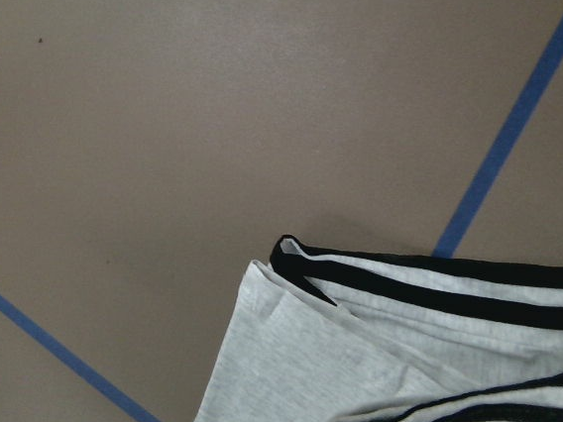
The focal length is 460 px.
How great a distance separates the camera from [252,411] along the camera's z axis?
274mm

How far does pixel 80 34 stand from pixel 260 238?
0.676ft

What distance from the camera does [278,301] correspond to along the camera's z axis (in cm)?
27.2

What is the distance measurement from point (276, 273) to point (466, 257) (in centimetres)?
10.6

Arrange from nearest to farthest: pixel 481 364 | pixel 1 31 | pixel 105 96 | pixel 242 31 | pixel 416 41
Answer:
pixel 481 364, pixel 416 41, pixel 242 31, pixel 105 96, pixel 1 31

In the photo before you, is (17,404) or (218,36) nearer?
(218,36)

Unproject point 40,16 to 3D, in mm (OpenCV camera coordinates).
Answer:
(-183, -148, 352)

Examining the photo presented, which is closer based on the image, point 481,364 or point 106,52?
point 481,364

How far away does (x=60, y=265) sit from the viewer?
1.078 feet

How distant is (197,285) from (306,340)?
0.256 feet

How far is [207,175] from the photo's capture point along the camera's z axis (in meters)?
0.29

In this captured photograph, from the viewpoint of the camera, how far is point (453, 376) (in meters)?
0.24

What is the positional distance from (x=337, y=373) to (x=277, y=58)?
0.630 feet

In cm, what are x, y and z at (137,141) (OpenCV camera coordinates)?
(-9.8, -4.8, 31.5)

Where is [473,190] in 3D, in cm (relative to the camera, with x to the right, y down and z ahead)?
(10.2, -1.1, 24.3)

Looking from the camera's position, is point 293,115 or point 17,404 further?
point 17,404

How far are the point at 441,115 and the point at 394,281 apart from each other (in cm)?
9.5

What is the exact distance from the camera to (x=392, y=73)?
262mm

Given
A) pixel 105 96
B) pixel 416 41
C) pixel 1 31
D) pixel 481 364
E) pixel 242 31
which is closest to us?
pixel 481 364

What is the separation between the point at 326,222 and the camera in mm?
269

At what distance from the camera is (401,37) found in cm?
26.2

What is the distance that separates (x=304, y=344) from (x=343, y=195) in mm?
89

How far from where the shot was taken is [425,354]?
244 mm
